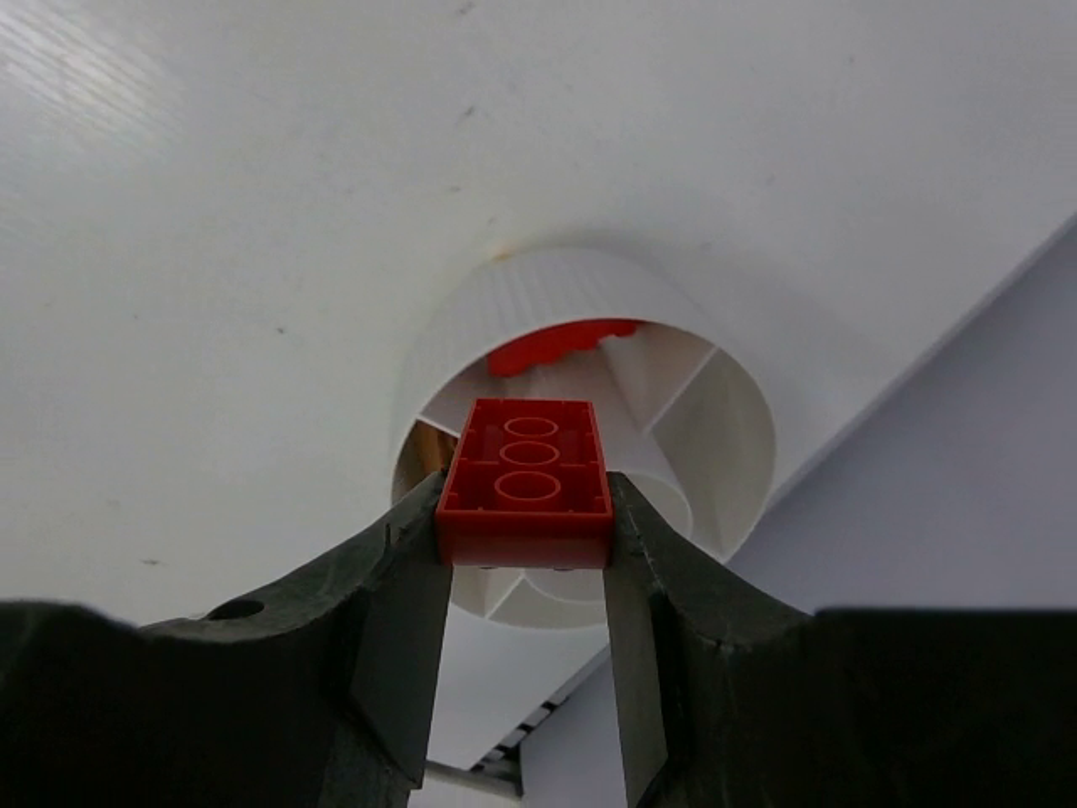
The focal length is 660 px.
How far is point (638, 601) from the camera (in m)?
0.082
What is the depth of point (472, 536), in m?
0.118
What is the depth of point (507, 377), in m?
0.258
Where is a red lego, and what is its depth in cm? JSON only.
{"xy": [525, 497], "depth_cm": 13.4}
